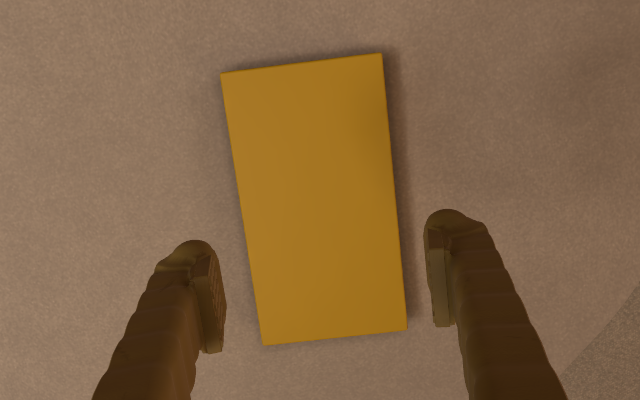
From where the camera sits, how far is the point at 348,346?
0.442 m

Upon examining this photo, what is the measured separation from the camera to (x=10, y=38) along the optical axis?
0.391 metres

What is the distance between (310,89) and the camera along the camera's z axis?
37.6 cm

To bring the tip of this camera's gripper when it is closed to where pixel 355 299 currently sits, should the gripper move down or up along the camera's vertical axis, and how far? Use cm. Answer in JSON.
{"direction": "down", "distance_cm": 4.8}

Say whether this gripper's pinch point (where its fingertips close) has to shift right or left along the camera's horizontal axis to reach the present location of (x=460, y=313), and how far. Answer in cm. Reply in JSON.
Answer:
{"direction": "right", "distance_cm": 3.9}

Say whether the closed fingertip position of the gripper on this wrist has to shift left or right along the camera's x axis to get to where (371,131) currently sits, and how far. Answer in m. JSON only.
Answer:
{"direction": "right", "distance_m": 0.037}

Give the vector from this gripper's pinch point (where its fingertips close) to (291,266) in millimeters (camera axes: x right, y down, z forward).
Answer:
(-24, 21, 173)

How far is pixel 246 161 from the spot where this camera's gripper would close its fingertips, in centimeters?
17.7

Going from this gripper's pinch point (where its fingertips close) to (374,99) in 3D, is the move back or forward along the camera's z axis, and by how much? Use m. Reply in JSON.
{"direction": "forward", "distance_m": 0.145}

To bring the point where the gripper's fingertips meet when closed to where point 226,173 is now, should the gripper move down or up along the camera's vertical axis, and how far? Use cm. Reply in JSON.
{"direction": "up", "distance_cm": 5.3}

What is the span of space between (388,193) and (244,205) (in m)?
0.111

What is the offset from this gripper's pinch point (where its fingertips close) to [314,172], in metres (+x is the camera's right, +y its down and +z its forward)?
(-0.006, -0.053, 0.157)

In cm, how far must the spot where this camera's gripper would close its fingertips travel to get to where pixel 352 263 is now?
17.4

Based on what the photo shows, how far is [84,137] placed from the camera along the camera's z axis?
16.01 inches

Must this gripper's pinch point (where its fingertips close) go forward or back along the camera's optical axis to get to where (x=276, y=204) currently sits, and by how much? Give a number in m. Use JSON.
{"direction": "forward", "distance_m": 0.162}

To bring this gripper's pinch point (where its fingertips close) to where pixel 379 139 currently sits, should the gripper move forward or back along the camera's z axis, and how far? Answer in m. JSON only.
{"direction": "forward", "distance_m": 0.151}

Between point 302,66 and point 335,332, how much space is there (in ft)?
0.692

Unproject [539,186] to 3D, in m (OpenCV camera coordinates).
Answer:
(0.177, -0.011, 0.412)

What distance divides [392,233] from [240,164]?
129 mm

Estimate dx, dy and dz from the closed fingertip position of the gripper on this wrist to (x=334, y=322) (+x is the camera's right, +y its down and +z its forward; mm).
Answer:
(10, 67, 182)
